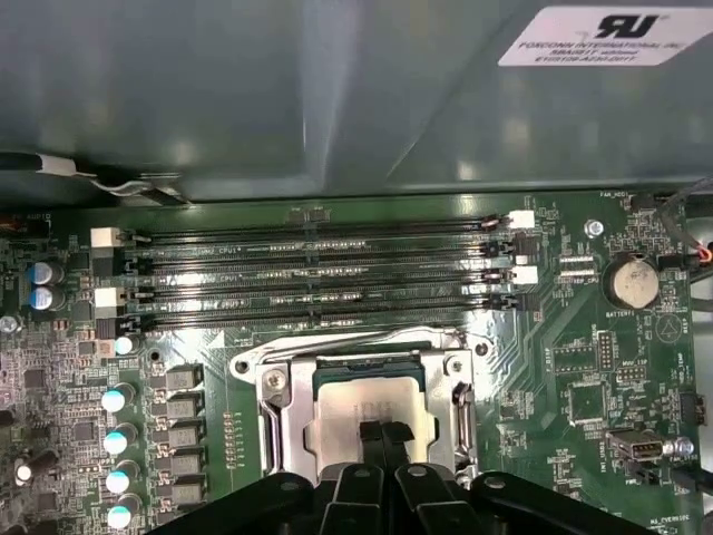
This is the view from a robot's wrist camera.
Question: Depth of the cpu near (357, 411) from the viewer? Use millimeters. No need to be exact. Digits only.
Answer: 165

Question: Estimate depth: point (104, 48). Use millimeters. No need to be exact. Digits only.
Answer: 71

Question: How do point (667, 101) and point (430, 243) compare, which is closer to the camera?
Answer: point (667, 101)

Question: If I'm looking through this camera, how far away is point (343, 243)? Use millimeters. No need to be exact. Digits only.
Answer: 172

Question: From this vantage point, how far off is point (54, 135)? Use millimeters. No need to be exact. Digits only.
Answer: 106

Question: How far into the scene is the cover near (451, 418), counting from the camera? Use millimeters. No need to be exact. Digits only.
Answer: 170

